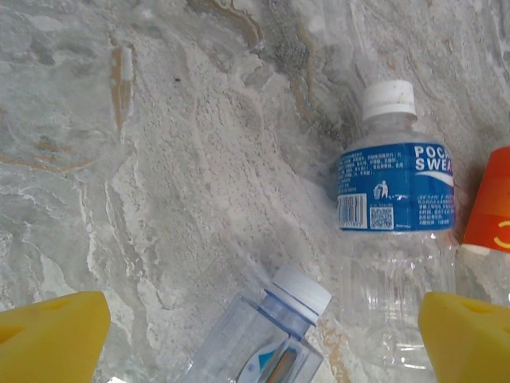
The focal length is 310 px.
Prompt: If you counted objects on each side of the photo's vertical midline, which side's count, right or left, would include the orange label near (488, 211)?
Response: Right.

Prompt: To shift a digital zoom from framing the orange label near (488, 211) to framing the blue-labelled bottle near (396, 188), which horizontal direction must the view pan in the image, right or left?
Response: Left.

